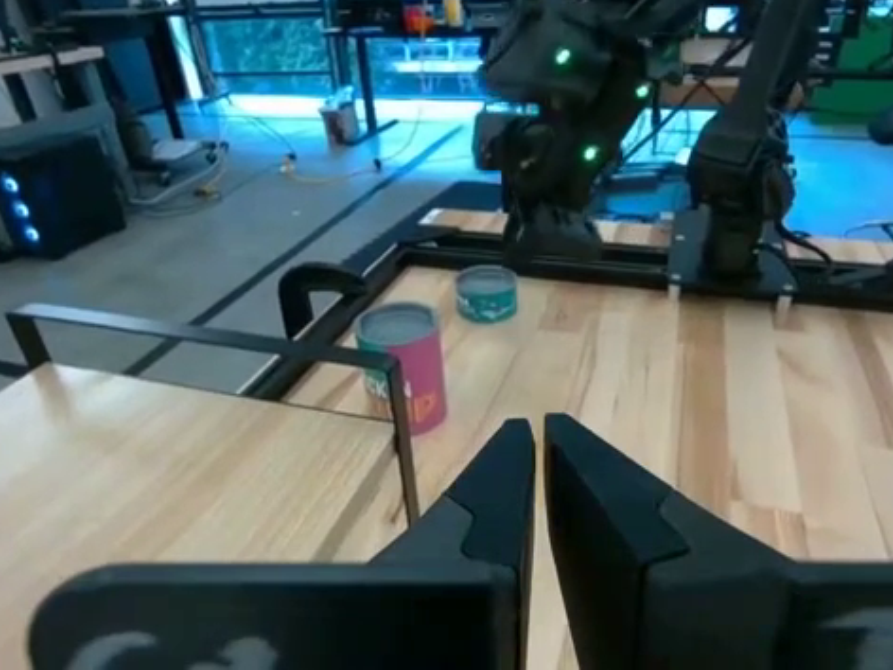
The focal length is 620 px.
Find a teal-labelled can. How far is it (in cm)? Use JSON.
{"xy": [485, 282], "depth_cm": 62.5}
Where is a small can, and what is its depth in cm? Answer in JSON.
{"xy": [398, 328], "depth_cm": 45.6}
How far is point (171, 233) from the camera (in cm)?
308.1
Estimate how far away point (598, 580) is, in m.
0.073
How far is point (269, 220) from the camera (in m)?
3.192
